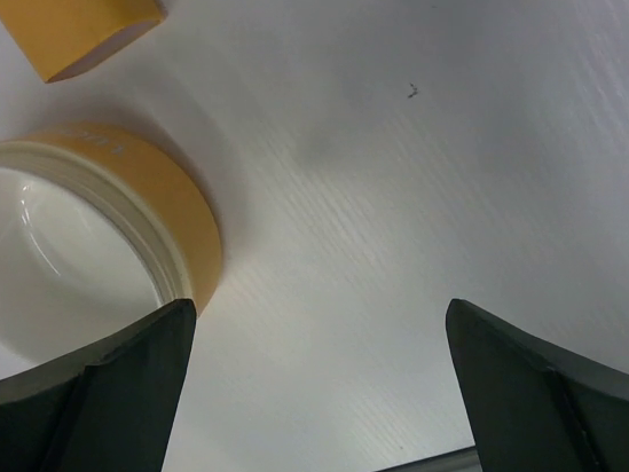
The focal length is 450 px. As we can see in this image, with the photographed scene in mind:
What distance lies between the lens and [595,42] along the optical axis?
0.15 metres

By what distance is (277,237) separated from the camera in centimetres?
21.3

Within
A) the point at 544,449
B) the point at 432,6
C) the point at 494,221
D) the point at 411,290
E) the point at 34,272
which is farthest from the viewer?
the point at 34,272

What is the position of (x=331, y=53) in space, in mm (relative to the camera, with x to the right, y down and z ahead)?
(6, -68, 169)

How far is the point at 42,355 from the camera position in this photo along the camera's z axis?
0.23m

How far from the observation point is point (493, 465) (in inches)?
4.22

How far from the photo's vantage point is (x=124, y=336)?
10.8 cm

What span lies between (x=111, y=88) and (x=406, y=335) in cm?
17.7

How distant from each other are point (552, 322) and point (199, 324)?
182mm

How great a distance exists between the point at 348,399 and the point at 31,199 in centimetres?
20.2

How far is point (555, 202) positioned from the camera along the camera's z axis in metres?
0.18

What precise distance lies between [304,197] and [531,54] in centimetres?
10.3

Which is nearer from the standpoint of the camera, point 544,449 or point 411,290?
point 544,449

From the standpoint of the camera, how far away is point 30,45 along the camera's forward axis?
167mm

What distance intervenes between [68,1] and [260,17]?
0.07 metres

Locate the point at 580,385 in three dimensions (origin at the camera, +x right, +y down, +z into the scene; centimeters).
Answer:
(4.5, 2.6, 7.4)

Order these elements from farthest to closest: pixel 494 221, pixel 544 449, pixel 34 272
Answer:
pixel 34 272, pixel 494 221, pixel 544 449

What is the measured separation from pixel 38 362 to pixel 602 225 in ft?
0.87

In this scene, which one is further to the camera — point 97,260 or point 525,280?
point 97,260

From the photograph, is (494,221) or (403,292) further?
(403,292)

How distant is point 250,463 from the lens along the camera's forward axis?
307 mm

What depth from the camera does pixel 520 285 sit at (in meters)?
0.20

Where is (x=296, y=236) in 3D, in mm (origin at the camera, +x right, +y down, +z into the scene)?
(-8, 0, 211)
